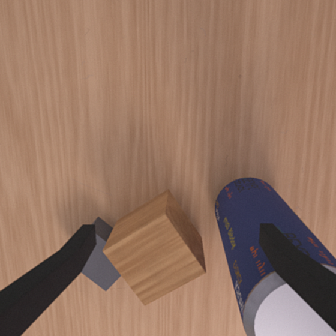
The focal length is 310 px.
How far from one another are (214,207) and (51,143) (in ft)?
0.475

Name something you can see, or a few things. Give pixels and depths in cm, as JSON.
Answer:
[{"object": "can", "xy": [252, 267], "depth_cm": 14.2}, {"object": "cube", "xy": [156, 248], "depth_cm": 21.5}]

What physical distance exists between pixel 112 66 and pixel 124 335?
0.813 ft

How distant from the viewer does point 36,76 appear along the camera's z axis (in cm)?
24.1

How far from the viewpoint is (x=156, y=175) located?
0.257 m

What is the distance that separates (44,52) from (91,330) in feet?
0.834

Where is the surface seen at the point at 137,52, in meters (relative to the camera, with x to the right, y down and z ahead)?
(-0.023, -0.087, 0.233)

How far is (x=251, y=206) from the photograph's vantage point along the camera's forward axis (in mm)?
194

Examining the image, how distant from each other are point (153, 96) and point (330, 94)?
134 millimetres

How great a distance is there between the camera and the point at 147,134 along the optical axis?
0.248m

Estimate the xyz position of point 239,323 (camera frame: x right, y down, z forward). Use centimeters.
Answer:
(6.7, 14.6, 29.0)

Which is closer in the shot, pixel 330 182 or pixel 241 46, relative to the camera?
pixel 241 46

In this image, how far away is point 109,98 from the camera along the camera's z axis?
0.795 ft

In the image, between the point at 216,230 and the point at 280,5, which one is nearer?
the point at 280,5

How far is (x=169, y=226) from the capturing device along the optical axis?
0.210 meters

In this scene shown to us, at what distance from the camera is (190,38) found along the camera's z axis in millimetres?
229

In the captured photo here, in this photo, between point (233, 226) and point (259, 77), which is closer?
point (233, 226)

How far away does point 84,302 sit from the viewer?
0.292 m
